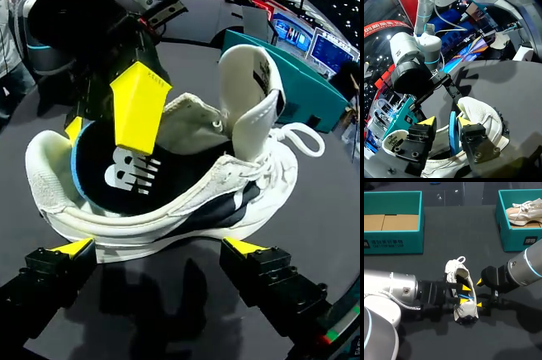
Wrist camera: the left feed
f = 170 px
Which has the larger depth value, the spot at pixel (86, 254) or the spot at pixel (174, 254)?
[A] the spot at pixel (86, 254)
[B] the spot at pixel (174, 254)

[B]

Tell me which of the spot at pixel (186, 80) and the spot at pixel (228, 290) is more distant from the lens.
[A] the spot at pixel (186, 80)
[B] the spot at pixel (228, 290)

[A]

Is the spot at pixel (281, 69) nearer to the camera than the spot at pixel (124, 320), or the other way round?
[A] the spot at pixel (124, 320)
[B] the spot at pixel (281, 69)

[A]

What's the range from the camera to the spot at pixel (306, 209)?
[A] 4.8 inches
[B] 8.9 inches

[B]

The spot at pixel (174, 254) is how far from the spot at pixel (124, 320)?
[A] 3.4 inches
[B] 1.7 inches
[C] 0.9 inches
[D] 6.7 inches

[A]

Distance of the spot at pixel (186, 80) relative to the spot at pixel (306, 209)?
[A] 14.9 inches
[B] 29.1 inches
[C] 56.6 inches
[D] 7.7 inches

[A]

